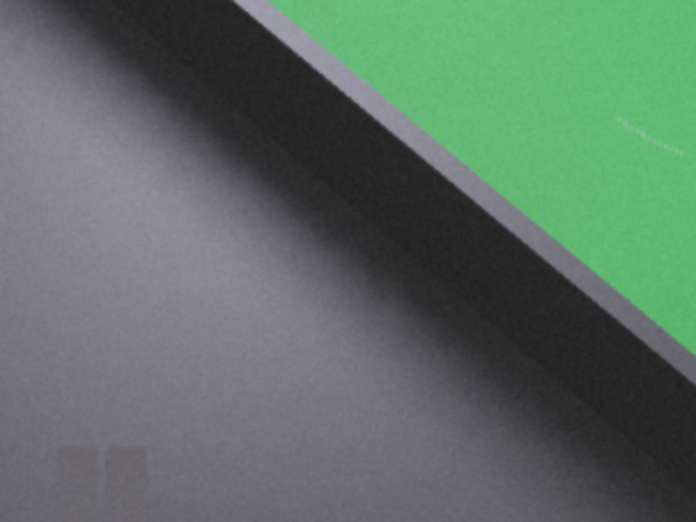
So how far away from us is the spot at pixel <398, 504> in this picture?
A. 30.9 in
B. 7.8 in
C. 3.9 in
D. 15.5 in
B
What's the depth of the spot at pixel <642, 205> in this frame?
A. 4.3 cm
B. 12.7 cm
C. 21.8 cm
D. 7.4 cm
C
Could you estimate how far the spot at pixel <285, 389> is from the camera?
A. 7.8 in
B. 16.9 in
A
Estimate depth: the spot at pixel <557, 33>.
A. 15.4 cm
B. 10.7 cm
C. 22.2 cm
C
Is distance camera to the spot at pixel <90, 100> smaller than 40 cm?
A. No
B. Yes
B
